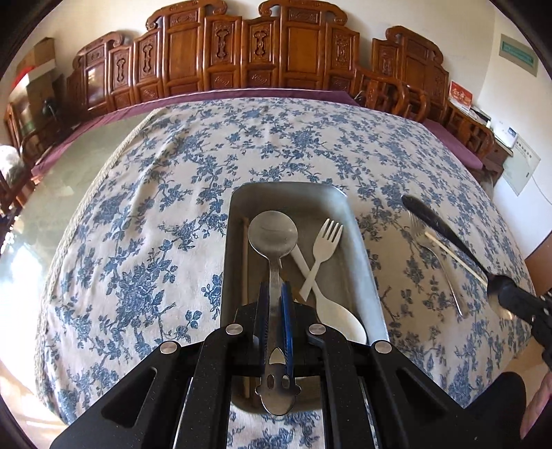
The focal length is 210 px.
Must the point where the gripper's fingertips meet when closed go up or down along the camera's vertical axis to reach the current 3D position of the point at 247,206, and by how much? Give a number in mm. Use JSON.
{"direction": "up", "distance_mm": 67}

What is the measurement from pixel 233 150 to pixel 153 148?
186 millimetres

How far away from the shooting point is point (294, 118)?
18.09 inches

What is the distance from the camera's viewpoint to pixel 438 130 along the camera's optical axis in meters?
0.900

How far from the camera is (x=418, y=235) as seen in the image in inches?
10.29

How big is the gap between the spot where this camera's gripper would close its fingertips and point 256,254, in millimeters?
100

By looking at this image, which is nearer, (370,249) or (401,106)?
(370,249)

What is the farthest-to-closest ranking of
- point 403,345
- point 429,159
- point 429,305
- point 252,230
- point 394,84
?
point 394,84 > point 429,159 > point 429,305 > point 403,345 > point 252,230

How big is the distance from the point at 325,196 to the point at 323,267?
7.9cm

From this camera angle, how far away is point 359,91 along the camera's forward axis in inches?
37.42

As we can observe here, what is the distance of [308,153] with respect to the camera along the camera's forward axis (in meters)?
0.358

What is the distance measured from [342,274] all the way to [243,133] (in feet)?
1.101

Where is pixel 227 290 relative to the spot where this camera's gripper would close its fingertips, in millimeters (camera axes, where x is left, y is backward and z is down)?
(38, -30, 9)

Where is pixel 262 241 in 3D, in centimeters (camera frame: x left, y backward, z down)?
(0.9, -14.6, 0.4)

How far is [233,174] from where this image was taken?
1.030ft

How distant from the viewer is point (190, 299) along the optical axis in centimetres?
19.5

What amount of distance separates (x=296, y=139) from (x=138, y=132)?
0.396 metres

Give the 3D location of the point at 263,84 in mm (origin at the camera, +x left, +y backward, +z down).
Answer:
(72, -1012, -881)

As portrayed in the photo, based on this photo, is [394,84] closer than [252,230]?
No

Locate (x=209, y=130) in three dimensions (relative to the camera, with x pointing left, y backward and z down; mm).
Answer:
(144, -407, -228)

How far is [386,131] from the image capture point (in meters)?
0.486

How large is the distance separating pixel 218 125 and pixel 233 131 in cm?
5.7

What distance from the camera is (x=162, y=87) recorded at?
937mm

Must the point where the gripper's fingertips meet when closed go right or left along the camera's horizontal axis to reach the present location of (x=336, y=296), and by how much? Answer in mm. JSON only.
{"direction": "right", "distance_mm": 62}

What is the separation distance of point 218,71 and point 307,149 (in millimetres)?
1048

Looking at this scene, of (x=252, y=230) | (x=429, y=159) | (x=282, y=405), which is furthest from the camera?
(x=429, y=159)
